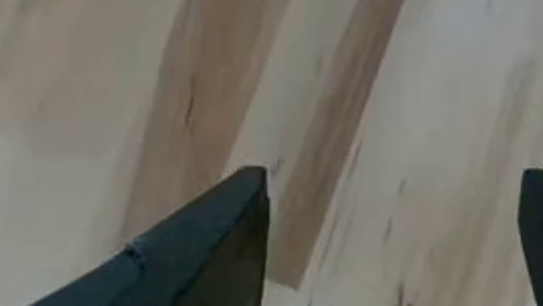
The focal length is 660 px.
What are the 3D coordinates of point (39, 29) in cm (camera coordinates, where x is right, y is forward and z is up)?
(-9.8, 28.7, 5.3)

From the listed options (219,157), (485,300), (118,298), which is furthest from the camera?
(219,157)

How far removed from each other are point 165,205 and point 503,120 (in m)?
0.136

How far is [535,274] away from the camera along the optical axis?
0.098m

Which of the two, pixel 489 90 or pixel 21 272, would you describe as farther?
pixel 21 272

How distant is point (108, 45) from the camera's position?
27.9 cm

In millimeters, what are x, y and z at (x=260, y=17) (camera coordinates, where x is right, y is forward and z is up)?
(-4, 266, 56)

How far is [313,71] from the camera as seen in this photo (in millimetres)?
260

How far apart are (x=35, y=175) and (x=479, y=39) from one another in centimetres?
18.7

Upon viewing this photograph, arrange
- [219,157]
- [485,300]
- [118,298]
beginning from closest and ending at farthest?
[118,298] → [485,300] → [219,157]

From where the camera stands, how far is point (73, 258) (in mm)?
275

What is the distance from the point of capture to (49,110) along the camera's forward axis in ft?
0.927

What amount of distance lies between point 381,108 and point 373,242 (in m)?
0.051

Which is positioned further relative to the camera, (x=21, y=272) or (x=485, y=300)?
(x=21, y=272)

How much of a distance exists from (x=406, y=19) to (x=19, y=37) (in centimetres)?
16.4

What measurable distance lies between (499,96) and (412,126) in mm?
35

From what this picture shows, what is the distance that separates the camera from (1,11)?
292 mm

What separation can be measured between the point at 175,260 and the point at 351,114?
0.187 metres

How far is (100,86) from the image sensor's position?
0.279m

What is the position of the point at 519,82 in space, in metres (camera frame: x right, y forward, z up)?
(0.095, 0.241, 0.027)

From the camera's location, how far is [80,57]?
282 millimetres

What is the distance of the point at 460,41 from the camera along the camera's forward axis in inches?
9.74
